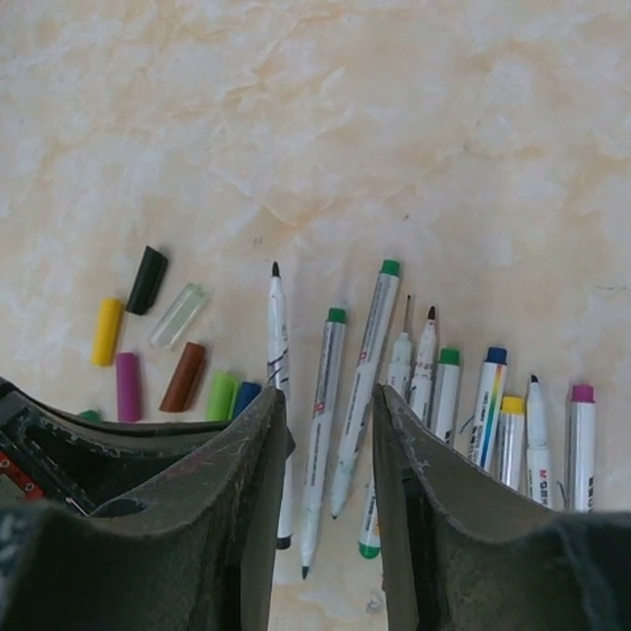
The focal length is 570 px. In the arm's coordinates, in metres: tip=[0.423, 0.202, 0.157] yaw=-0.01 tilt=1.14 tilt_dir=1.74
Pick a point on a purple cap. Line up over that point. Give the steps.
Purple cap: at (583, 391)
Spot straight below the gripper: (435, 426)
Gap right in the picture ≈ 0.067 m
Gap up in the picture ≈ 0.014 m
Picture right, in the arm's axes = (cos(yaw), sin(yaw)) = (cos(-0.01), sin(-0.01)) = (1.000, -0.010)
Picture up, in the arm's axes = (-sin(yaw), cos(yaw)) = (0.010, 1.000)
Move = gap right × picture right + gap up × picture up = 0.067 × (1.000, -0.010) + 0.014 × (0.010, 1.000) = (0.067, 0.013) m
Goal = tip + move = (0.423, 0.202) + (0.067, 0.013) = (0.490, 0.215) m
Distance to move = √(0.067² + 0.013²) = 0.068 m
Already lined up (within 0.02 m)? 0.068 ≥ 0.02, so no
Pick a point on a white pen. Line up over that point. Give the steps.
White pen: at (334, 322)
Spot straight below the gripper: (435, 426)
Gap right in the picture ≈ -0.049 m
Gap up in the picture ≈ 0.053 m
Picture right, in the arm's axes = (cos(yaw), sin(yaw)) = (cos(-0.01), sin(-0.01)) = (1.000, -0.010)
Picture up, in the arm's axes = (-sin(yaw), cos(yaw)) = (0.010, 1.000)
Move = gap right × picture right + gap up × picture up = -0.049 × (1.000, -0.010) + 0.053 × (0.010, 1.000) = (-0.048, 0.053) m
Goal = tip + move = (0.423, 0.202) + (-0.048, 0.053) = (0.375, 0.255) m
Distance to move = √((-0.048)² + 0.053²) = 0.072 m
Already lined up (within 0.02 m)? 0.072 ≥ 0.02, so no
